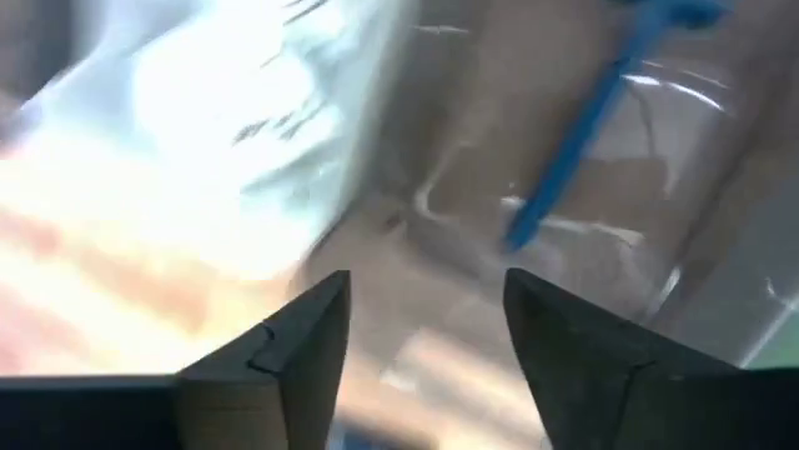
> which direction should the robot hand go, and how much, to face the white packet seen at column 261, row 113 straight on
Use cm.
Left: 6.6 cm; up: 4.0 cm
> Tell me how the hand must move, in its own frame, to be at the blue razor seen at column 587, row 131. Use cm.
Right: 6.8 cm; up: 3.2 cm; forward: 7.6 cm
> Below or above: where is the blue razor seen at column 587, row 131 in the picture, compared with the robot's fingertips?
Above
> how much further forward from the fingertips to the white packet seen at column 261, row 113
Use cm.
Approximately 7.4 cm
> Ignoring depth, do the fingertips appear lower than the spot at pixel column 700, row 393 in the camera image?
No
